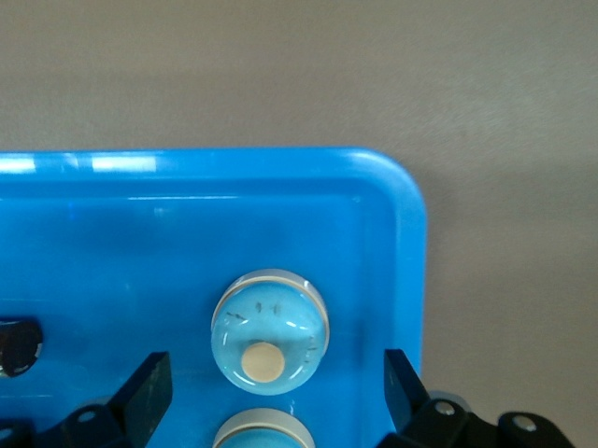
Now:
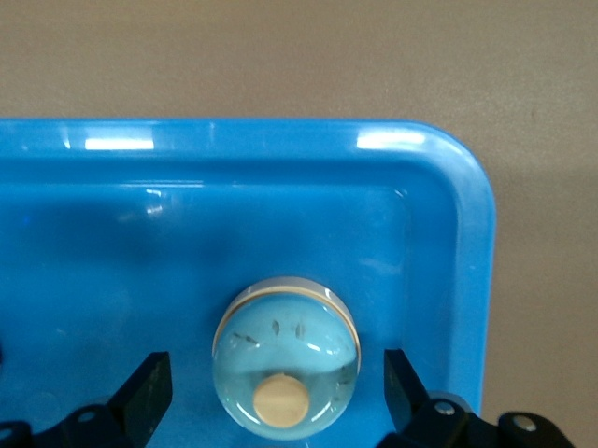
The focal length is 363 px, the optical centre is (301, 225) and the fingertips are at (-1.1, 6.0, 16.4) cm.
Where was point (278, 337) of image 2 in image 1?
[260, 314]
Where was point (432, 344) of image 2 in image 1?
[383, 320]
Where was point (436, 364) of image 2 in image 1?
[387, 337]
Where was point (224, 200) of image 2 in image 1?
[218, 208]
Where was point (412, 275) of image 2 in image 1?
[368, 266]
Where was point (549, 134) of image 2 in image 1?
[477, 151]
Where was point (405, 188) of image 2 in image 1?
[359, 197]
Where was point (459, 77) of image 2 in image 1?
[403, 107]
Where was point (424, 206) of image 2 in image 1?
[375, 212]
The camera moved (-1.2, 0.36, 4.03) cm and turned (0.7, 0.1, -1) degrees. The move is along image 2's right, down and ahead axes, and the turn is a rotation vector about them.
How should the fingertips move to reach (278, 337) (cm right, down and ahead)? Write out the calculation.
Same point in image 1: (260, 314)
Lens distortion: small
With the camera's turn undone = (260, 314) rotated by (-0.7, -0.1, 1) degrees = (258, 318)
Parallax in x = 258 - 278 = -20 px
Pixels from centre = 258 - 301 = -43 px
Depth = (focal length * move right - pixels from centre * move ahead) / parallax = (363 * (-1.2) - (-43) * 4.03) / (-20) = (-435.6 - (-173.29)) / (-20) = -262.31 / (-20) = 13.1 cm
Right of the camera = (x - centre x) * depth / focal length = (278 - 301) * 13.1 / 363 = -0.8 cm
Down from the camera = (y - centre y) * depth / focal length = (337 - 225) * 13.1 / 363 = 4.0 cm
Offset = (right, down, depth) - fingertips = (-0.8, 4.0, 13.1) - (-1.1, 6.0, 16.4) = (0.3, -2.0, -3.3) cm
Between the fingers? no
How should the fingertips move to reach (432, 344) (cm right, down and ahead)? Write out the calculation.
Same point in image 1: (383, 320)
Lens distortion: small
With the camera's turn undone = (383, 320) rotated by (-0.7, -0.1, 1) degrees = (381, 326)
Parallax in x = 381 - 432 = -51 px
Pixels from centre = 381 - 301 = 80 px
Depth = (focal length * move right - pixels from centre * move ahead) / parallax = (363 * (-1.2) - 80 * 4.03) / (-51) = (-435.6 - 322.4) / (-51) = -758 / (-51) = 14.9 cm
Right of the camera = (x - centre x) * depth / focal length = (432 - 301) * 14.9 / 363 = 5.4 cm
Down from the camera = (y - centre y) * depth / focal length = (344 - 225) * 14.9 / 363 = 4.9 cm
Offset = (right, down, depth) - fingertips = (5.4, 4.9, 14.9) - (-1.1, 6.0, 16.4) = (6.5, -1.1, -1.5) cm
Between the fingers? no
